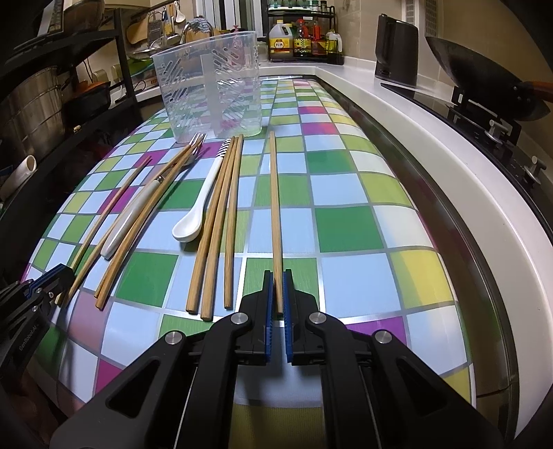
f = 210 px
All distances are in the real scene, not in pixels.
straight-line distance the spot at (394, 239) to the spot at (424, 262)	3.1 centimeters
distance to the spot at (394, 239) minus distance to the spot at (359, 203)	-2.8 centimeters
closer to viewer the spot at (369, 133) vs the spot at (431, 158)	The spot at (431, 158)
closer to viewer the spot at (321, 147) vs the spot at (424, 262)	The spot at (424, 262)
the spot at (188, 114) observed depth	26.2 centimeters
